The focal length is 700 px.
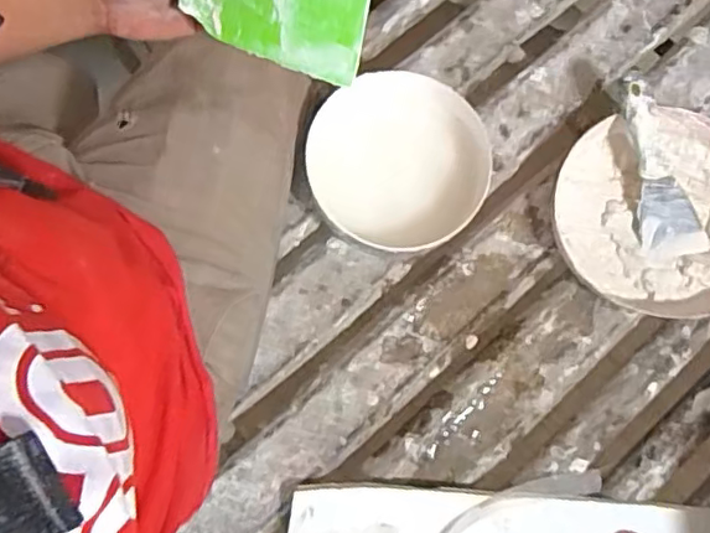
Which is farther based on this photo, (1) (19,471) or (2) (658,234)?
(2) (658,234)

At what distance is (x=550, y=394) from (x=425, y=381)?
0.405 feet

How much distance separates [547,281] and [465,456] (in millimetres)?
192

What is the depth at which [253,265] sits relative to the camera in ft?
1.91

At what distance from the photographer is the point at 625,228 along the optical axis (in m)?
0.71

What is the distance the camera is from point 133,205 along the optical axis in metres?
0.55

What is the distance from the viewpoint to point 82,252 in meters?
0.42

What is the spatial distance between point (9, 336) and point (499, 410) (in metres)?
0.52

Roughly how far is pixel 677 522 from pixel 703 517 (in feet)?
0.09

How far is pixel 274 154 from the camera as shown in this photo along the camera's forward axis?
619 millimetres

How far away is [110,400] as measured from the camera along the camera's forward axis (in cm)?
32.8

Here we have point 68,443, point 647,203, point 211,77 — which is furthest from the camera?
point 647,203

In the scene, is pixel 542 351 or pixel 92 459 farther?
pixel 542 351

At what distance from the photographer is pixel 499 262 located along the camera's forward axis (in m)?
0.71

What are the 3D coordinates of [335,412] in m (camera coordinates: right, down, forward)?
(-0.018, 0.135, 0.694)

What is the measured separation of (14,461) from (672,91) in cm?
72.3

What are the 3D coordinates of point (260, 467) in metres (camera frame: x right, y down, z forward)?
(-0.087, 0.183, 0.687)

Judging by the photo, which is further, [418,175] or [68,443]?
[418,175]

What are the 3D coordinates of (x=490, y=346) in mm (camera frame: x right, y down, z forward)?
(137, 77, 722)

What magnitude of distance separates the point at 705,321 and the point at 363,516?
1.241 feet

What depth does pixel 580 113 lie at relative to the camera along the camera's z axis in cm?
73.7

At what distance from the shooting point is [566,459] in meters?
0.69

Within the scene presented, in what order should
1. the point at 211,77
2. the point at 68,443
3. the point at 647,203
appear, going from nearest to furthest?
1. the point at 68,443
2. the point at 211,77
3. the point at 647,203
